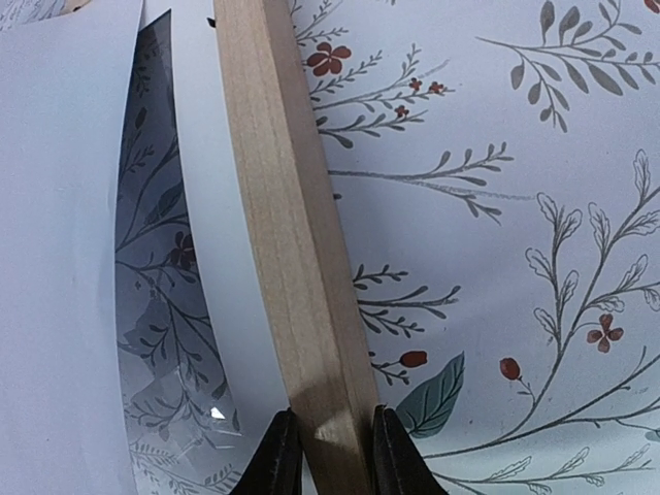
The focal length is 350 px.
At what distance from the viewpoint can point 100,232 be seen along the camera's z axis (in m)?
0.14

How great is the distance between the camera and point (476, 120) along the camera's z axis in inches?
3.72

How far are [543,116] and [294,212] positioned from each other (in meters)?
0.08

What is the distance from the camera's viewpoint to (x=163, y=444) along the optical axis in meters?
0.14

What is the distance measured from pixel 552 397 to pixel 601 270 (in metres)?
0.04

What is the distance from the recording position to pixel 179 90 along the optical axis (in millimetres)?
130

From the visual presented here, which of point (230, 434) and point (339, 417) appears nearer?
point (339, 417)

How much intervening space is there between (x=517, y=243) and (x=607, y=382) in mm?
57

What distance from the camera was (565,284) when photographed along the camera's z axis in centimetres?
8.8

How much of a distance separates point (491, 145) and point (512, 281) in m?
0.04

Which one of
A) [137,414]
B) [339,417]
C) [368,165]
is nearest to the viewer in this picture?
[339,417]

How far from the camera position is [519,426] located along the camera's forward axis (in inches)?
3.63

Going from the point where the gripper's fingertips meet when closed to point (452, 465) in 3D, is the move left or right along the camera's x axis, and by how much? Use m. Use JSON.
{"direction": "right", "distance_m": 0.040}

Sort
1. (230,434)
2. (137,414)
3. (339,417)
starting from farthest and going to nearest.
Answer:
1. (137,414)
2. (230,434)
3. (339,417)

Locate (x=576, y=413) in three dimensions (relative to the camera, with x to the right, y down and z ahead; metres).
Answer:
(0.079, 0.054, 0.086)

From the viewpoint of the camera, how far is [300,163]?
90 millimetres

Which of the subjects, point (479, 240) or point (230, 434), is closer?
point (479, 240)

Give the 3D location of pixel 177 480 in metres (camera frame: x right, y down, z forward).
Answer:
(-0.080, 0.122, 0.143)

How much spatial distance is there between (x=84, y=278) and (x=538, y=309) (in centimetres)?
18.8

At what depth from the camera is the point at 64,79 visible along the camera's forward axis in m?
0.14

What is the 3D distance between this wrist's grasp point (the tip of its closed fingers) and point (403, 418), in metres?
0.03

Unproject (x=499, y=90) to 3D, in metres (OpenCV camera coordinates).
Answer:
(0.051, -0.047, 0.091)

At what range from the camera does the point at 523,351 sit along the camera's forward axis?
92 millimetres

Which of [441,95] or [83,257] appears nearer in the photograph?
[441,95]

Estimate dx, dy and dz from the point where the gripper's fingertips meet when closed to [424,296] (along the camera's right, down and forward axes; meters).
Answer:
(0.026, -0.037, 0.009)

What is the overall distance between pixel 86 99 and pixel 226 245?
11.9 cm

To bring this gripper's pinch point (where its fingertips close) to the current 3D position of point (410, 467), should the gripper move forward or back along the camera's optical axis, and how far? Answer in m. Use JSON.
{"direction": "back", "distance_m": 0.031}
